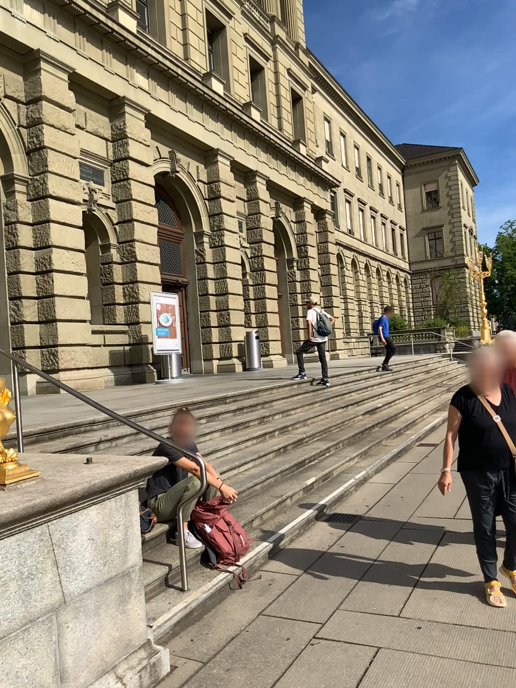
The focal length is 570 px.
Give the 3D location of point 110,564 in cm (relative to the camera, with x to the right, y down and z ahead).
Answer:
(-73, 113, 285)

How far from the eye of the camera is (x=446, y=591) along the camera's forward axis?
3.74 meters

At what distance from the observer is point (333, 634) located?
3270 mm

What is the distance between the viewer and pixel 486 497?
3598 millimetres

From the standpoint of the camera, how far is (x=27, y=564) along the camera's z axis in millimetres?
2406

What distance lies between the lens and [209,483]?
4.41 meters

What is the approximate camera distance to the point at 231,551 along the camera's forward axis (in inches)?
170

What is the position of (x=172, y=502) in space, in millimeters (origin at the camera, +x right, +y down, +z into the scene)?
(-637, 1246, 4297)

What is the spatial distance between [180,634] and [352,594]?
45.8 inches

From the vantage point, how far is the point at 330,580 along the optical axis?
13.3 ft

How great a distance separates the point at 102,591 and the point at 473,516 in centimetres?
232

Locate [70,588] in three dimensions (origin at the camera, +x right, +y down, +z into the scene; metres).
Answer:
(-0.85, 1.15, 2.61)

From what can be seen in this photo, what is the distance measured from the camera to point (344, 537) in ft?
15.5

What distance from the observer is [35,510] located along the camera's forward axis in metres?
2.37
